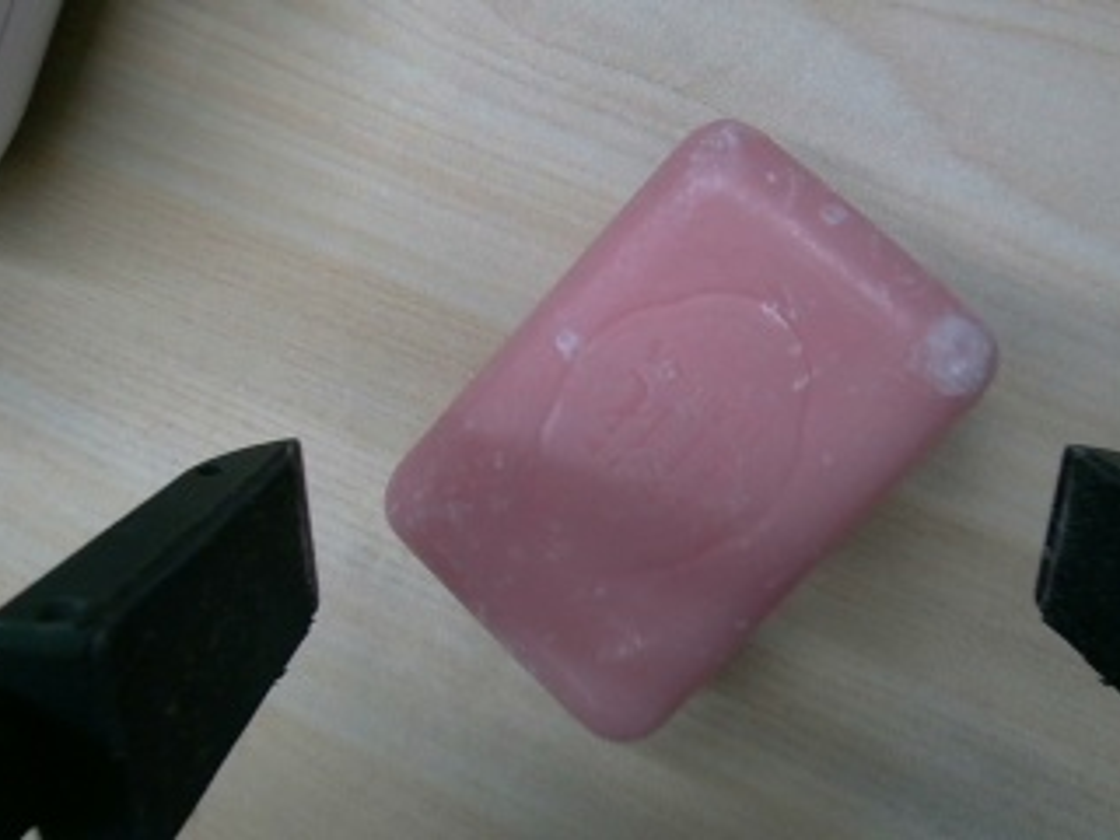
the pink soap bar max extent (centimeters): 7.4
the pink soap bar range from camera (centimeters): 10.1
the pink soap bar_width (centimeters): 5.1
